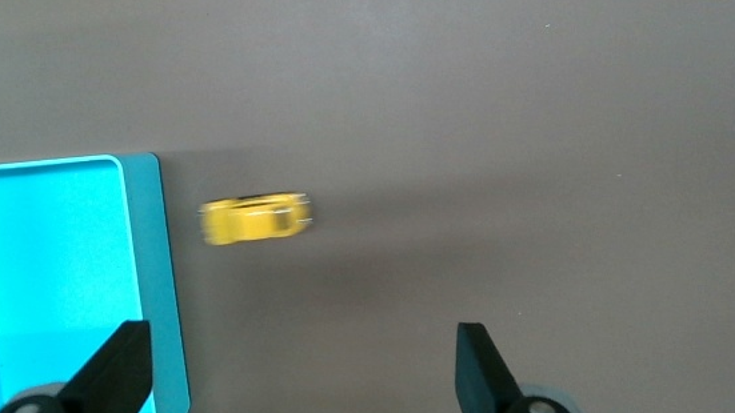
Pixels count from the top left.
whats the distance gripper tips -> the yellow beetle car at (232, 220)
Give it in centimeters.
35.3 cm

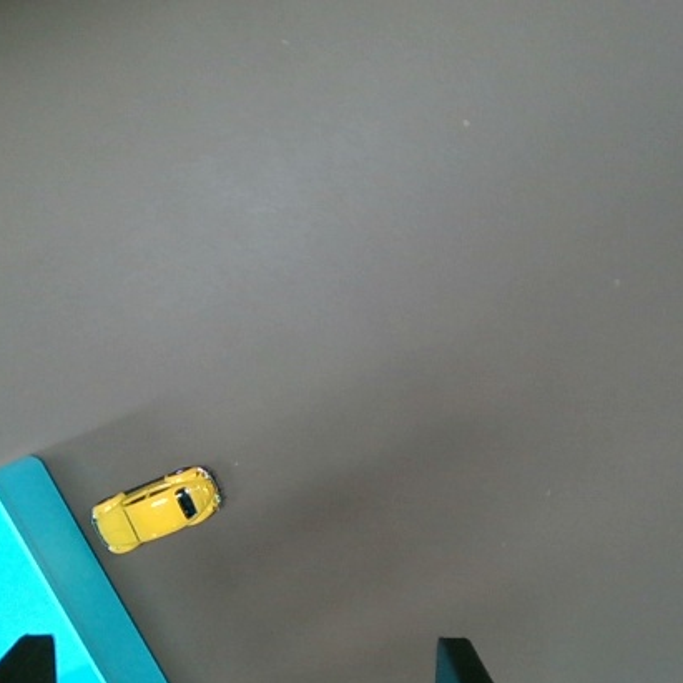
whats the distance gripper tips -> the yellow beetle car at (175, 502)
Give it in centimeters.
37.0 cm

